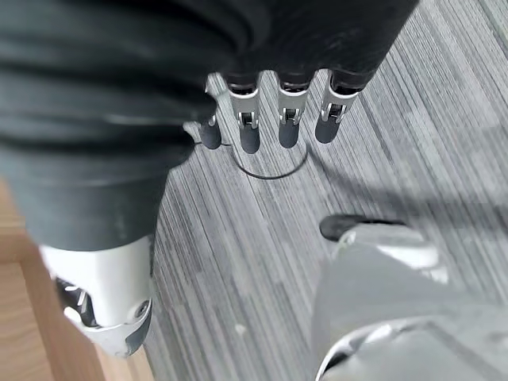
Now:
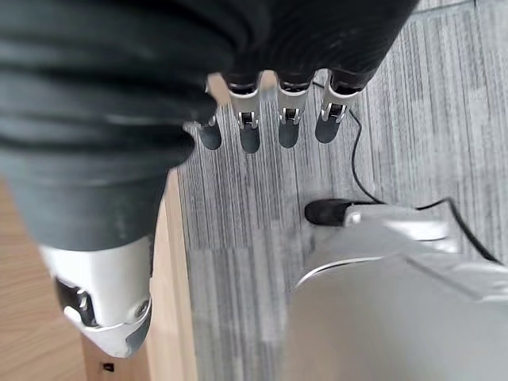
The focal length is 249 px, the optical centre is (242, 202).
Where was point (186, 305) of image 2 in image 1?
[146, 368]
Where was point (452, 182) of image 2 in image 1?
[317, 201]
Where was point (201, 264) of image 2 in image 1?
[150, 326]
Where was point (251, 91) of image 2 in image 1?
on the gripper
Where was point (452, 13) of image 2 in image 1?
hidden
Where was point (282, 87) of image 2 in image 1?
on the gripper
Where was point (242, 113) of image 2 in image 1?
on the gripper
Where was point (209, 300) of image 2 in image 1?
[165, 358]
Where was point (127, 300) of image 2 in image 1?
on the gripper
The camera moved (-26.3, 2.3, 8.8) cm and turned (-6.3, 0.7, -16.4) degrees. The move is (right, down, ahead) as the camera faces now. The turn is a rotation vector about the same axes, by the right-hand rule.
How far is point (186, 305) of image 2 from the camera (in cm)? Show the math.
Same point in image 1: (146, 368)
Lens distortion: small
Corrected for the turn = (146, 368) rotated by (6.3, -0.7, 16.4) degrees = (111, 301)
Parallax in x = 111 - 186 = -75 px
Pixels from centre = 111 - 242 = -131 px
Depth = (focal length * move right - pixels from centre * move ahead) / parallax = (249 * (-26.3) - (-131) * 8.8) / (-75) = (-6548.7 - (-1152.8)) / (-75) = -5395.9 / (-75) = 71.9 cm
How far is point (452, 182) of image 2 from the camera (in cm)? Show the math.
Same point in image 1: (317, 201)
Lens distortion: small
Corrected for the turn = (317, 201) rotated by (6.3, -0.7, 16.4) degrees = (315, 195)
Parallax in x = 315 - 452 = -137 px
Pixels from centre = 315 - 242 = 73 px
Depth = (focal length * move right - pixels from centre * move ahead) / parallax = (249 * (-26.3) - 73 * 8.8) / (-137) = (-6548.7 - 642.4) / (-137) = -7191.1 / (-137) = 52.5 cm
